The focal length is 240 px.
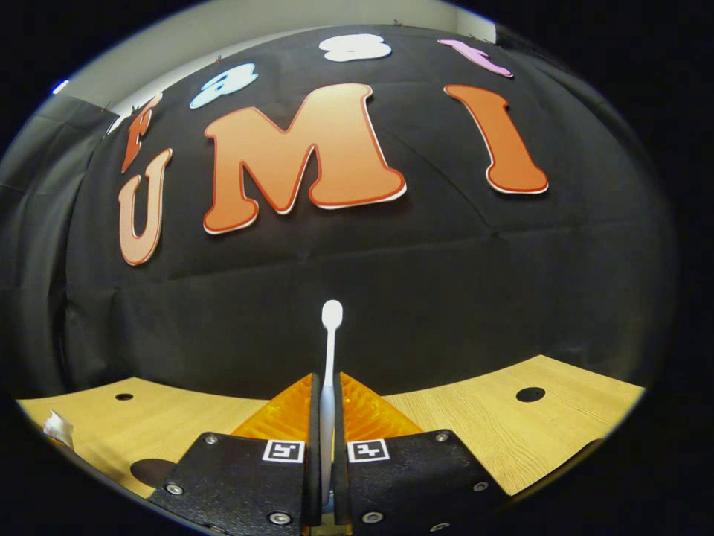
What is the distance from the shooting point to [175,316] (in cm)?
41.4

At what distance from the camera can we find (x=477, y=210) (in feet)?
1.157

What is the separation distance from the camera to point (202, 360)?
0.412 metres

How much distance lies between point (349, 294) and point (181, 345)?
426mm

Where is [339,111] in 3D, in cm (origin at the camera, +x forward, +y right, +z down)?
(34.8, -1.8, -32.6)

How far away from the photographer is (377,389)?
39.4cm

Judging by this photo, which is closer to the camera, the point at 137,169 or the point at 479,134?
the point at 479,134

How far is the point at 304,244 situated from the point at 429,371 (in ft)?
1.115

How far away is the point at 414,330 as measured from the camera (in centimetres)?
38.0

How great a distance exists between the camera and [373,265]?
37.3 cm

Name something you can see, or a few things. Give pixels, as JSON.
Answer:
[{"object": "toothbrush", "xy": [330, 350]}, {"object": "coaster", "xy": [152, 471]}]

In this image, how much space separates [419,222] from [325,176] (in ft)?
0.567

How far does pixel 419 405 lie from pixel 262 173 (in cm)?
54.4

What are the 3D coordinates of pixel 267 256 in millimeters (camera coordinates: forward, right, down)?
(386, -153, -23)

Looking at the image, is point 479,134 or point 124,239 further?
point 124,239

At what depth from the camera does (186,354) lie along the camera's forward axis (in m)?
0.416

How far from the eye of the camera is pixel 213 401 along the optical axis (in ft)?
1.176
